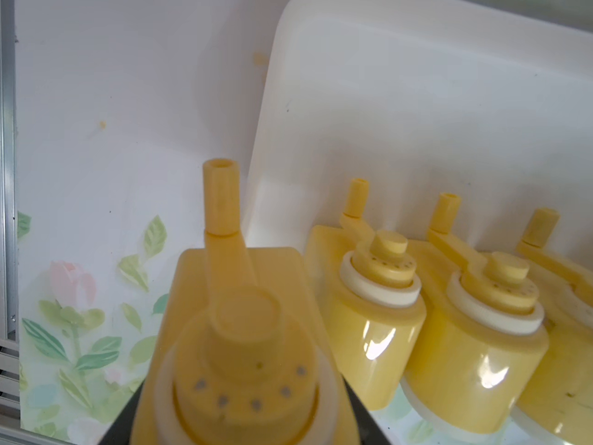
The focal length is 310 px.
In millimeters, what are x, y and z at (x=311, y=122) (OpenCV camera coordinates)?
(7, -57, 190)

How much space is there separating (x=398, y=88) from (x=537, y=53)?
2.81 inches

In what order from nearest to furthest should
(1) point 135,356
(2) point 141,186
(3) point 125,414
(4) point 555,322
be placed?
(3) point 125,414, (4) point 555,322, (2) point 141,186, (1) point 135,356

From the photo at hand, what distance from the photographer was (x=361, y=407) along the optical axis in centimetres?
7.1

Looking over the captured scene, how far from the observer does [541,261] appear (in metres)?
0.195

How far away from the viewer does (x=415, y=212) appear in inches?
8.45

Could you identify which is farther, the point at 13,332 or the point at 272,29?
the point at 13,332

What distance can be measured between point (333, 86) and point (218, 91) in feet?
0.221

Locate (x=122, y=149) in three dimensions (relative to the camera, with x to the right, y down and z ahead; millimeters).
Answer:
(-116, -45, 189)

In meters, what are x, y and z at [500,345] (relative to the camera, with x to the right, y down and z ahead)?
(0.082, 0.047, 0.145)

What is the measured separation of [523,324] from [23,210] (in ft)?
0.983

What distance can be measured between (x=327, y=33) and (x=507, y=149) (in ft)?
0.406

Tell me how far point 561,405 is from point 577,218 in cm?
11.2

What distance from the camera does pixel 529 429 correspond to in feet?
0.583

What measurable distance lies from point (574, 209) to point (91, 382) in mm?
383

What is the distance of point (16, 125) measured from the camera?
6.98 inches

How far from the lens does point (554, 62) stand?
0.621ft

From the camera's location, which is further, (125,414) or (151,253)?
(151,253)

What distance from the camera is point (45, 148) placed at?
7.25 inches

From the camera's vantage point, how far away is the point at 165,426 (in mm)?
52

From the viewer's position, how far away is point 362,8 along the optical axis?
0.170m

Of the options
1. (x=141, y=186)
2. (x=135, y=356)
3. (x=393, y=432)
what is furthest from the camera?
(x=393, y=432)

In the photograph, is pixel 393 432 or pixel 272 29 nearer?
pixel 272 29
